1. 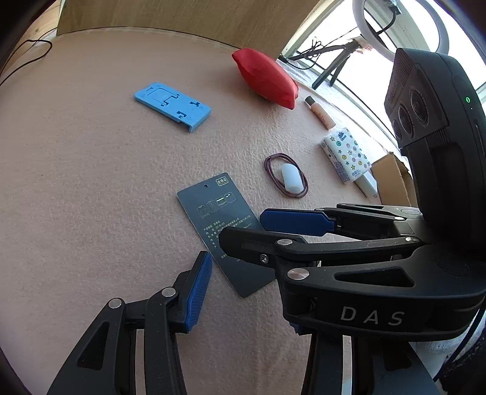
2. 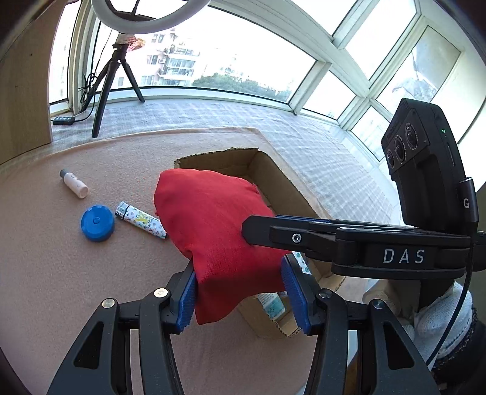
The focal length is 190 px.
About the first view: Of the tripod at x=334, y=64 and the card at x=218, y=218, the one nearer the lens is the card.
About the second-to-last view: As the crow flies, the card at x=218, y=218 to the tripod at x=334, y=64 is 46 centimeters.
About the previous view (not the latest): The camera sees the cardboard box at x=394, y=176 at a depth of 28 centimeters.
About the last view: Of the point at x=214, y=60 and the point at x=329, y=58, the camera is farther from the point at x=329, y=58.
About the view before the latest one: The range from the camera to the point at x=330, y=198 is 21 centimeters.
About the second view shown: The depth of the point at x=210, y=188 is 13 centimeters.
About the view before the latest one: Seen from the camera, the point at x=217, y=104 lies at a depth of 18 centimeters.
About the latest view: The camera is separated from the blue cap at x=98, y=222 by 18 centimeters.
